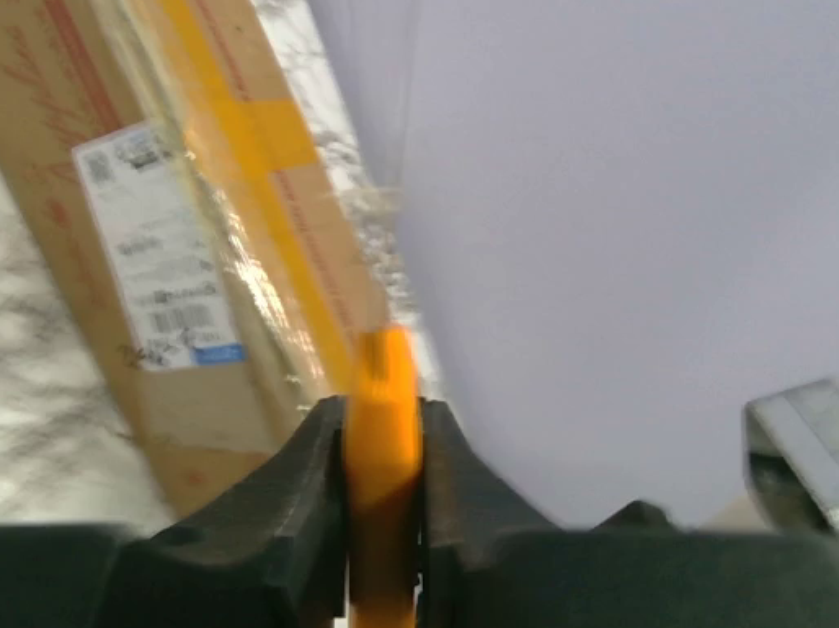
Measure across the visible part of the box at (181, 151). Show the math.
Physical size ≈ 17.5 cm
Opposite edges: (31, 228), (289, 97)
Apparent size = sqrt((289 - 31)^2 + (228 - 97)^2) = 289 px
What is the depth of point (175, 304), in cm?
35.0
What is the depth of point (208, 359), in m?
0.352
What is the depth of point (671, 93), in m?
0.659
